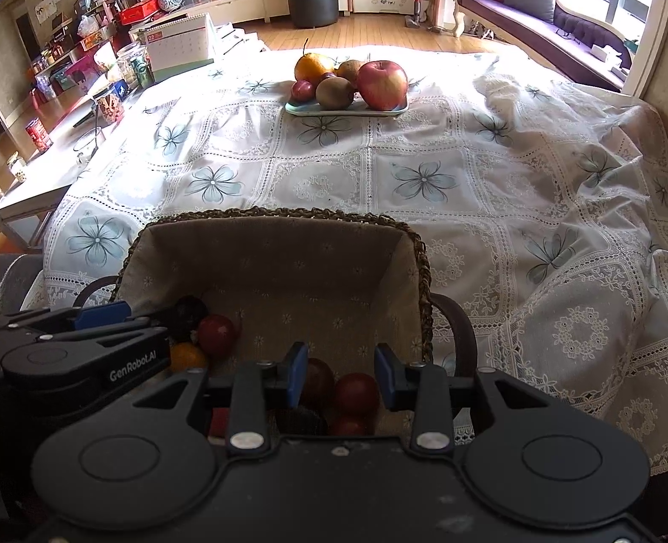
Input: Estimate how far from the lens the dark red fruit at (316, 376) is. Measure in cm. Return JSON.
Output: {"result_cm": 24.4}
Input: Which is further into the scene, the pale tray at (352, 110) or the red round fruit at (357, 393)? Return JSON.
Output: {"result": "pale tray"}
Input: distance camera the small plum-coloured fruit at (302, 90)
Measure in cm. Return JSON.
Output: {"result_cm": 45.7}
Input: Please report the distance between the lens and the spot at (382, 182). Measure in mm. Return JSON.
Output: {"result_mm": 376}
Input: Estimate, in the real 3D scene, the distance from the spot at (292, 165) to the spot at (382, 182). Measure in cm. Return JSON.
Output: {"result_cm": 12.9}
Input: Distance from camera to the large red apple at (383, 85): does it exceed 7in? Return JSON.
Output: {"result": true}
